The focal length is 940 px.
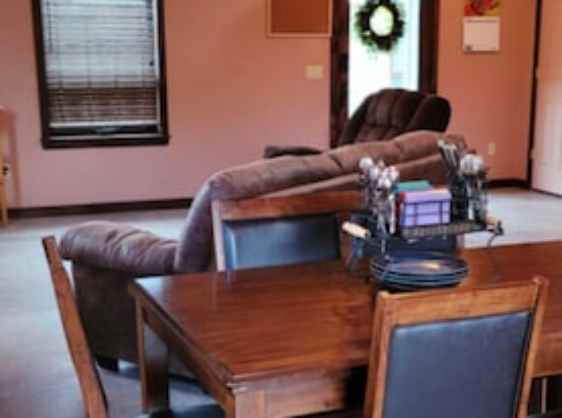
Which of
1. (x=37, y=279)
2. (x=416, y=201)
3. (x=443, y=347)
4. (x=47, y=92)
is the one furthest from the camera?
(x=47, y=92)

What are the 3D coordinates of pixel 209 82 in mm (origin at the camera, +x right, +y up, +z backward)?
(-591, 1059, -8071)

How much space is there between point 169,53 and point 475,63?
291cm

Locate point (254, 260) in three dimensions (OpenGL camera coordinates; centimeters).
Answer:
(-8, -17, -302)

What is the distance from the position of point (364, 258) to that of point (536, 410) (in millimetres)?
833

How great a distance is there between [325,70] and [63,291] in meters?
6.54

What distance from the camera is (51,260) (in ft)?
6.84

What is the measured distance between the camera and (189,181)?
8.14m

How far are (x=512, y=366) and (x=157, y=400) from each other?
4.05 ft

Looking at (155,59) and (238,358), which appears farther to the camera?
(155,59)

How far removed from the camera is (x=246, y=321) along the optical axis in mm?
2297

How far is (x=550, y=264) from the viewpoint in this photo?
112 inches

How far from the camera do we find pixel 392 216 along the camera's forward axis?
2678mm

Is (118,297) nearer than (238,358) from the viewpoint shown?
No

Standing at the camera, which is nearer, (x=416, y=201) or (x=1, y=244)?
(x=416, y=201)

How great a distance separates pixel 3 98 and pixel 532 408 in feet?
18.5

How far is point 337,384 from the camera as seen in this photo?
79.6 inches

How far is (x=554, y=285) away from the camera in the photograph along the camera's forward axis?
2.60 m

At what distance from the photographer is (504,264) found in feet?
9.42

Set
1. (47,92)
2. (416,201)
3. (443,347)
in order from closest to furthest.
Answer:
(443,347)
(416,201)
(47,92)

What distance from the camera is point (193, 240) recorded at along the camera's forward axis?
11.5 feet

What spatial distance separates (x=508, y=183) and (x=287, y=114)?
2.43m

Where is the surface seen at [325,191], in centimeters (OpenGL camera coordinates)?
(16, 6, -332)
